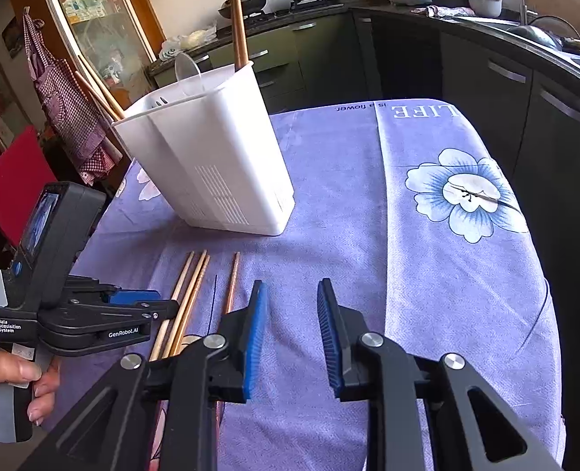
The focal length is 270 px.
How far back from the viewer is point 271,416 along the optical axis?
0.541 ft

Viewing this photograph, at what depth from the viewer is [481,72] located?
1.625 ft

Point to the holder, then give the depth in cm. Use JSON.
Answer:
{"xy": [210, 161], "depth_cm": 20.5}

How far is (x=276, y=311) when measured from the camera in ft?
0.72

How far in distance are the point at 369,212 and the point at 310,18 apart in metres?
1.52

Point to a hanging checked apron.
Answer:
[64,104]

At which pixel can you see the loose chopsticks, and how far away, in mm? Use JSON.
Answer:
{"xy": [192, 287], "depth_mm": 257}

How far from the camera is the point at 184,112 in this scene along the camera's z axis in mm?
168

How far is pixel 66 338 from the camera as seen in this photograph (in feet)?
0.39

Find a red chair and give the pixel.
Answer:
[11, 184]

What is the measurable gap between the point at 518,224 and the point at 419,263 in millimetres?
118

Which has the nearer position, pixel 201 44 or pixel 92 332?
pixel 92 332

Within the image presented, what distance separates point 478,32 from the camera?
0.41m

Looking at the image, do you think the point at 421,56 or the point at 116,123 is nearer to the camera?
the point at 116,123

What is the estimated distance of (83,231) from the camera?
0.424 feet

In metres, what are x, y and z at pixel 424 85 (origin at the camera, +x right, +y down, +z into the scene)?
(0.523, -0.573, 0.851)

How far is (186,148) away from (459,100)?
852 millimetres

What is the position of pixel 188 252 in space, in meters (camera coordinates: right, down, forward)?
(-0.114, 0.020, 0.292)

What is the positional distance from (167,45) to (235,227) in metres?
1.85

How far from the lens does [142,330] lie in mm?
170

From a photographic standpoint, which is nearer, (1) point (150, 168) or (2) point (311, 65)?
(1) point (150, 168)
